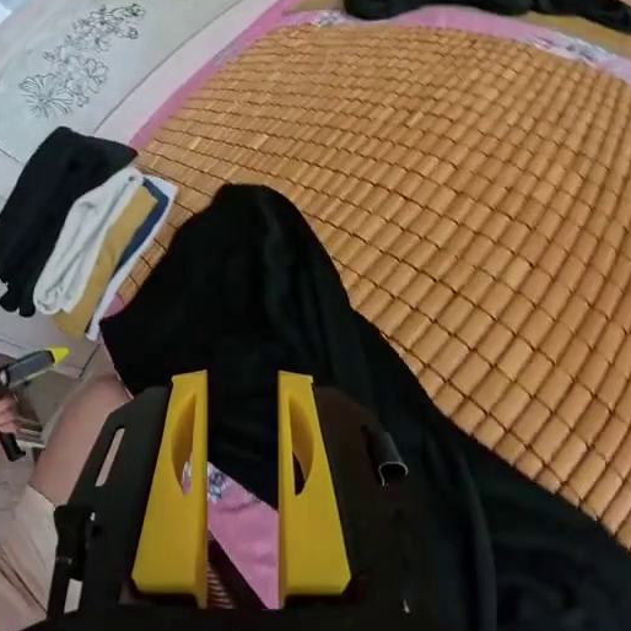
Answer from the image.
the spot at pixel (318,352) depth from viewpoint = 33.5 cm.
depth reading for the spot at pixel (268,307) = 37.3 cm.
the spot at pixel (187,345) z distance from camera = 40.6 cm.
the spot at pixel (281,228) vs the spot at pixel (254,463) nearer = The spot at pixel (254,463).
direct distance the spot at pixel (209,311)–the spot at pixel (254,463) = 19.6 cm.
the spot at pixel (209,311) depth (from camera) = 41.2 cm.
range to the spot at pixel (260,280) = 39.7 cm.
